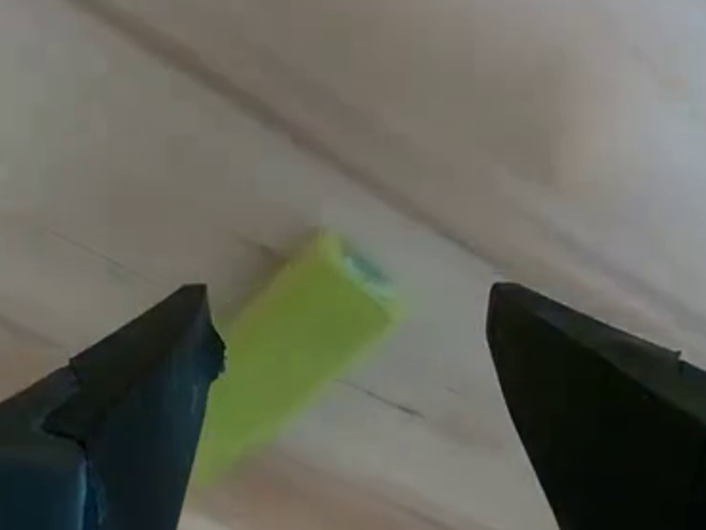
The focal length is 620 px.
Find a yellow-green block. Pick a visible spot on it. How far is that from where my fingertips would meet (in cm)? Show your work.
Where the fingertips would meet: pixel (363, 309), depth ≈ 10.9 cm
Yellow-green block: pixel (322, 310), depth ≈ 13.2 cm
Ahead = object depth − fingertip depth = 13.2 − 10.9 = 2.3 cm
Right of the fingertips ≈ -0.6 cm
Down from the fingertips ≈ 0.4 cm
Total distance = √(ahead² + right² + down²) = √(2.3² + (-0.6)² + 0.4²) = 2.4 cm
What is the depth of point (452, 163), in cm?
12.9
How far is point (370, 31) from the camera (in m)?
0.117
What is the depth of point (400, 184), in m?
0.131
